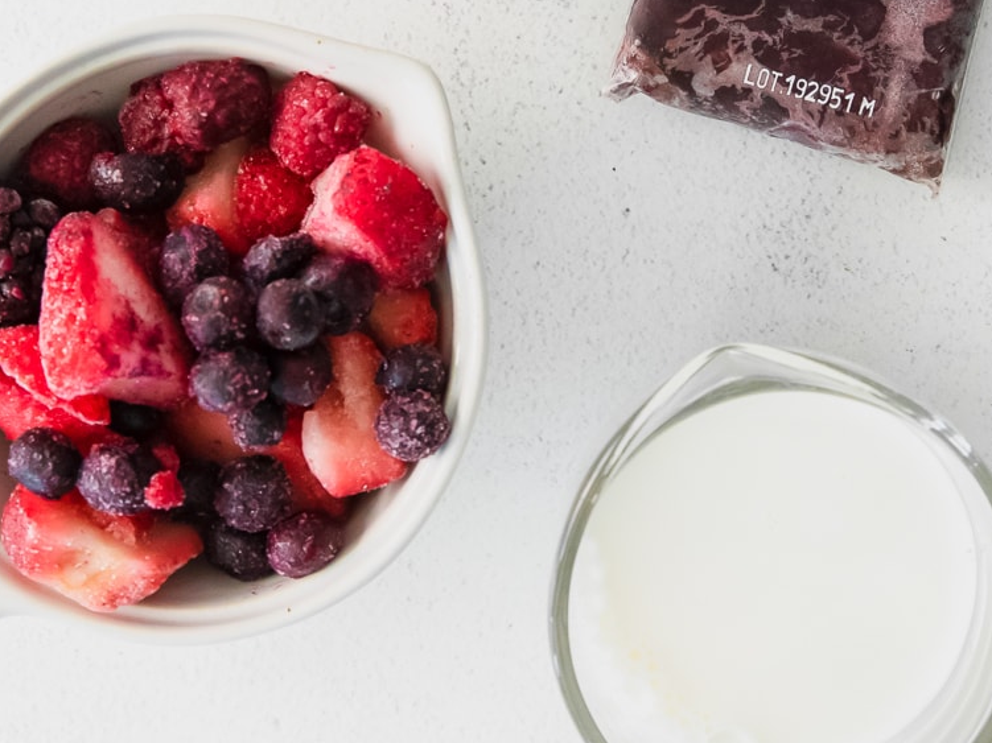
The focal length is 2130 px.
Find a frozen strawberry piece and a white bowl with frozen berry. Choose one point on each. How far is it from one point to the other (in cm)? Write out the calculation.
Frozen strawberry piece: pixel (93, 548), depth: about 42.9 cm
White bowl with frozen berry: pixel (181, 345), depth: about 43.0 cm
Difference across the image: about 4.5 cm
Depth difference = 43.0 - 42.9 = 0.1 cm
Total distance = sqrt(difference across the image^2 + depth difference^2) = sqrt(4.5^2 + 0.1^2) = 4.5 cm
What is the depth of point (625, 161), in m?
0.505
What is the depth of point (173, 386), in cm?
42.8
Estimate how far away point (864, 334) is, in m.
0.508
